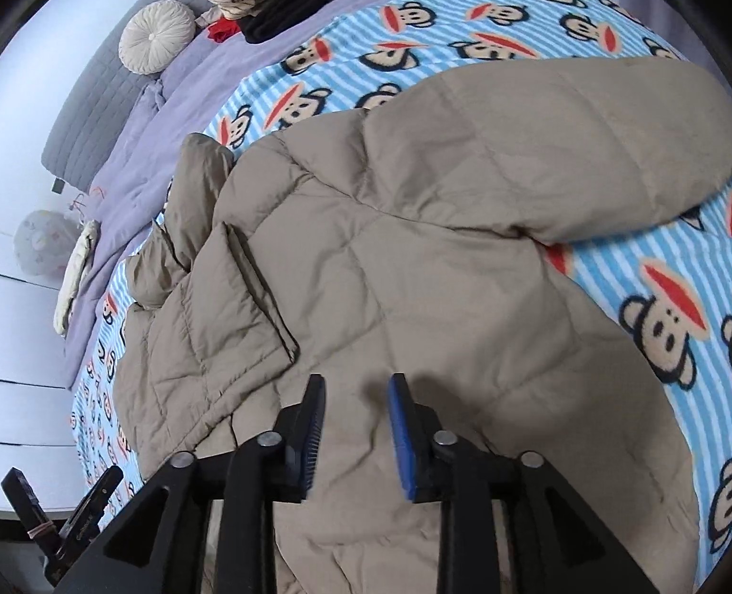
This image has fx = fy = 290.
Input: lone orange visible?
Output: no
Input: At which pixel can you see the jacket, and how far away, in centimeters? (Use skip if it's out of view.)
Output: 434,270, 15.3 centimeters
